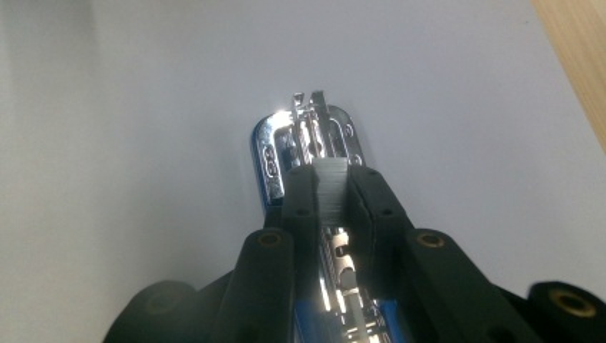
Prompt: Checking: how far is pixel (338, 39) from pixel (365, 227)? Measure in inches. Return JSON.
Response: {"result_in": 6.2}

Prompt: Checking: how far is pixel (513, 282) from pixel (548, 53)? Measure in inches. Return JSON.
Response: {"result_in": 6.1}

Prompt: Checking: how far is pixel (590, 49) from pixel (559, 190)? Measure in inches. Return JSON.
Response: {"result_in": 5.6}

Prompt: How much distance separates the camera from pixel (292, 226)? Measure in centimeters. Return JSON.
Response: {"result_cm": 7.4}

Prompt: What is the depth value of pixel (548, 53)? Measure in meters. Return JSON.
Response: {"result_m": 0.210}

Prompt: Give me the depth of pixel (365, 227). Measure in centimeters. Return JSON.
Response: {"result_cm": 7.8}

